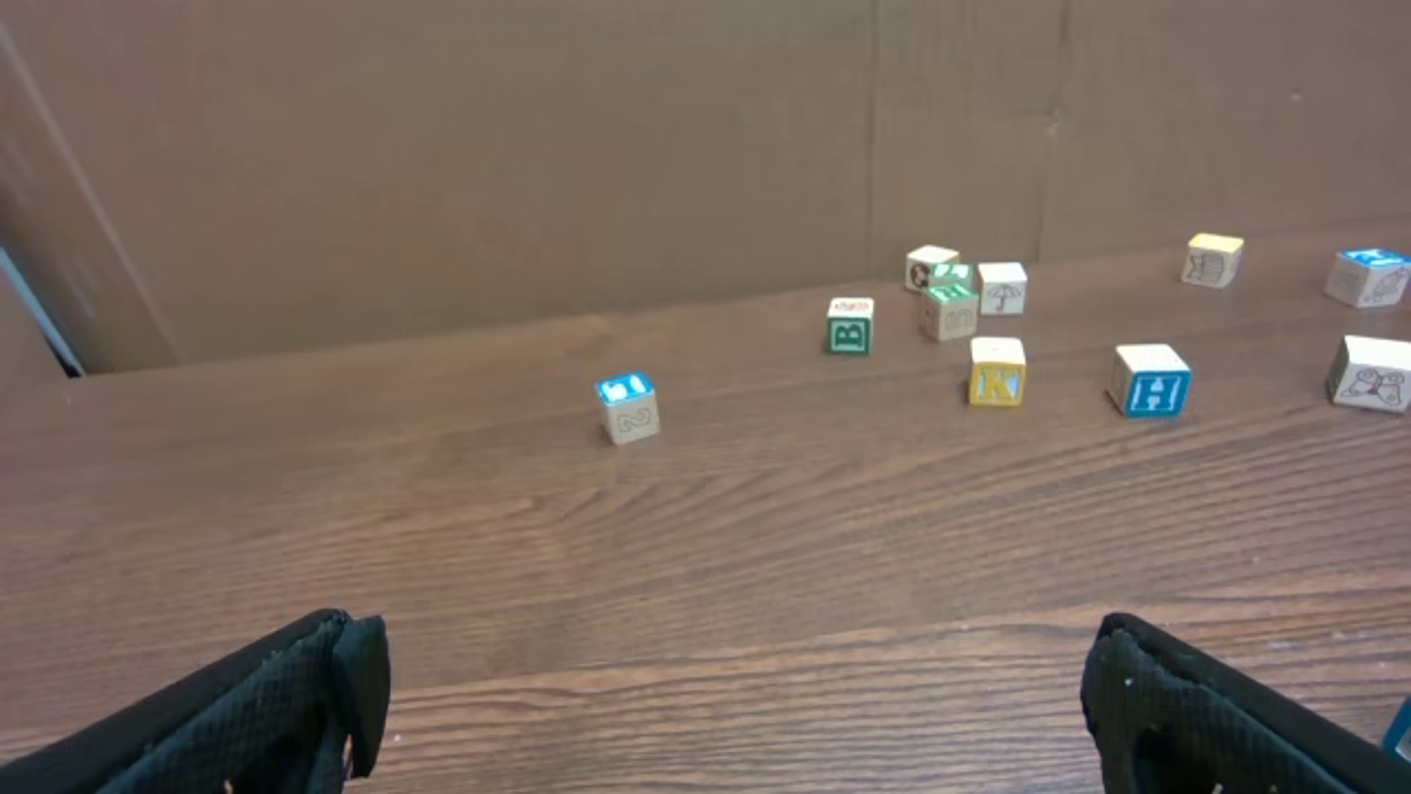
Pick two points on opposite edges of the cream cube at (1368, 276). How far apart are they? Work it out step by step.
Physical size ≈ 3.7 cm
Edge pixels: (1368, 250), (1368, 305)
Size in the image = 305 - 250 = 55 px
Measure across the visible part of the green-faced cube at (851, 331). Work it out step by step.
Physical size ≈ 3.9 cm
Edge pixels: (851, 298), (851, 353)
Size in the image = 353 - 298 = 55 px
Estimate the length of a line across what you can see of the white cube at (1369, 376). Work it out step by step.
Physical size ≈ 3.8 cm
Edge pixels: (1366, 406), (1374, 338)
Size in the image = √((1374 - 1366)² + (406 - 338)²) = 68 px
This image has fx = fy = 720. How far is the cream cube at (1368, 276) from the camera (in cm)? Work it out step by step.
Distance from the camera = focal length × physical size / size in the image = 720 × 3.7 / 55 = 48.4 cm
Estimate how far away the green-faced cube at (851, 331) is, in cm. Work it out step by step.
Distance from the camera = focal length × physical size / size in the image = 720 × 3.9 / 55 = 51.1 cm
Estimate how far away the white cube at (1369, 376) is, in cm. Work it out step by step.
Distance from the camera = focal length × physical size / size in the image = 720 × 3.8 / 68 = 40.2 cm
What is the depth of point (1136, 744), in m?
0.082
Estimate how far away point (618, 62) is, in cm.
54.4
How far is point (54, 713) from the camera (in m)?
0.310
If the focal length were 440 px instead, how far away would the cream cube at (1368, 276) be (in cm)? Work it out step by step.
Distance from the camera = focal length × physical size / size in the image = 440 × 3.7 / 55 = 29.6 cm
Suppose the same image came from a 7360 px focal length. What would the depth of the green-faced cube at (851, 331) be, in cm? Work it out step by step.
Distance from the camera = focal length × physical size / size in the image = 7360 × 3.9 / 55 = 521.9 cm
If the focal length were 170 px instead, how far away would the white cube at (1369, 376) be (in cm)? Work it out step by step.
Distance from the camera = focal length × physical size / size in the image = 170 × 3.8 / 68 = 9.5 cm
